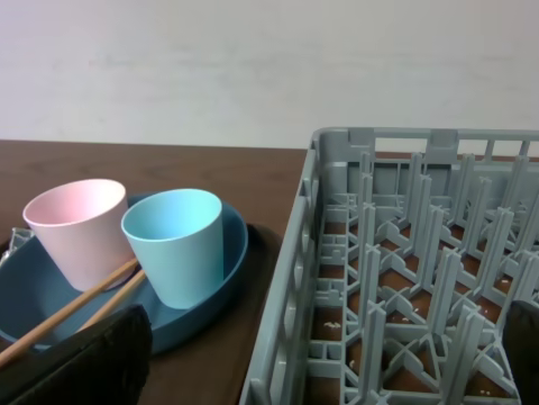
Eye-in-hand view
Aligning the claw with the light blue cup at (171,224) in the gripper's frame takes 5.1 in left and 3.1 in down.
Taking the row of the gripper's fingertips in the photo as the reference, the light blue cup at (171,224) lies above it.
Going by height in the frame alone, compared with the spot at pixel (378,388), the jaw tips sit higher.
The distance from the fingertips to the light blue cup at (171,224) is 10.1 in.
